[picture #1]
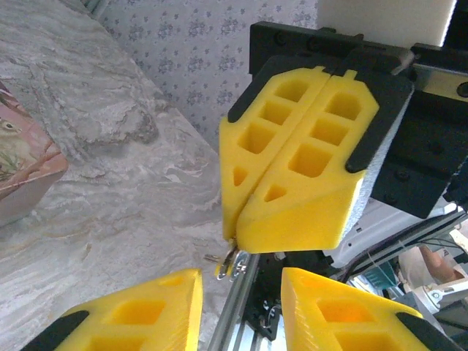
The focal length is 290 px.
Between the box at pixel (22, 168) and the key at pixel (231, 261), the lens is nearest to the key.
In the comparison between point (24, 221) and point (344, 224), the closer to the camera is point (344, 224).
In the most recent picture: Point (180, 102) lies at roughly 801 mm from the camera.
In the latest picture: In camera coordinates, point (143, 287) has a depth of 76 mm.
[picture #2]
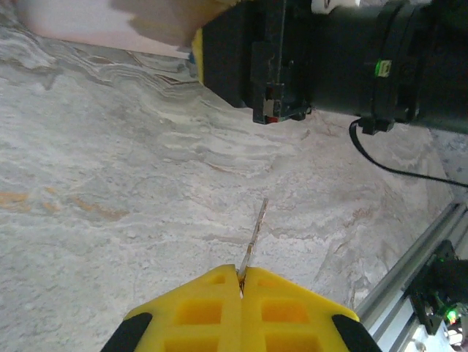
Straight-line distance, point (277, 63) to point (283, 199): 163 mm.
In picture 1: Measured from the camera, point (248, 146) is 100 mm away.
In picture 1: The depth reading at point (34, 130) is 274 mm.
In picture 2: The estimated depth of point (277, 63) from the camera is 137 mm.
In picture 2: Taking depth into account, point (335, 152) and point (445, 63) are 253 mm apart.
